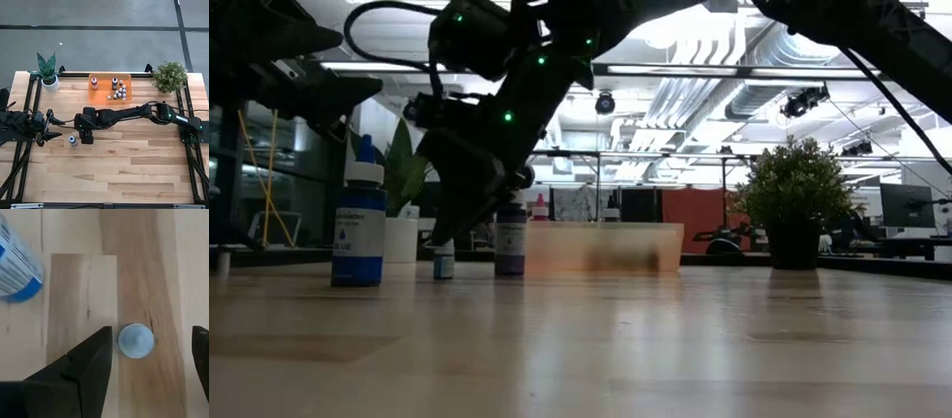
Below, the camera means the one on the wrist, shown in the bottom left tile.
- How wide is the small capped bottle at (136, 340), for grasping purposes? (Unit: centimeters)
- approx. 2.4 centimeters
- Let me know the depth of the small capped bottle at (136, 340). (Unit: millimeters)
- approx. 135 millimeters
